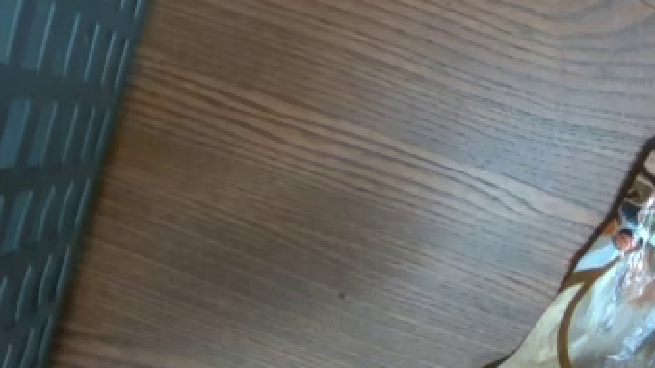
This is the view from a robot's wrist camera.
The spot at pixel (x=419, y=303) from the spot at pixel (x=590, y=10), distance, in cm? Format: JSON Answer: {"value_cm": 20.1}
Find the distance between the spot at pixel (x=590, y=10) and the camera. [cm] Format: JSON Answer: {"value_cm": 35.3}
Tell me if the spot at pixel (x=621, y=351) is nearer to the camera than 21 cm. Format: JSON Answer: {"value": false}
